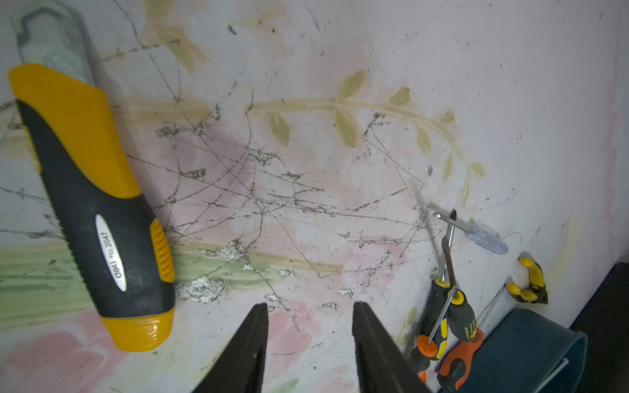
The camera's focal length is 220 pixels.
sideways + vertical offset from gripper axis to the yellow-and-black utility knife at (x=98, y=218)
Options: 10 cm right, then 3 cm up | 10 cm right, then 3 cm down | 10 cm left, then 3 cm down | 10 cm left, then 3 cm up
10 cm left, then 3 cm up
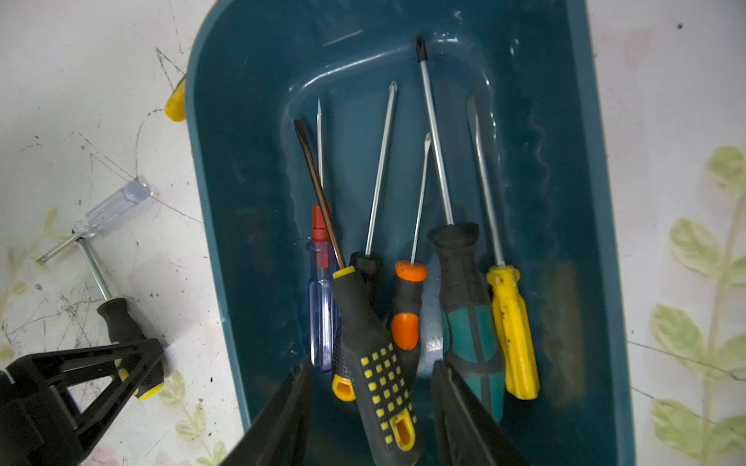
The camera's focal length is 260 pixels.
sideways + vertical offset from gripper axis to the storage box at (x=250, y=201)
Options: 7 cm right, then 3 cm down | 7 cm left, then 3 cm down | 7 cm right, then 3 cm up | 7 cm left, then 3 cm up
7 cm left, then 3 cm up
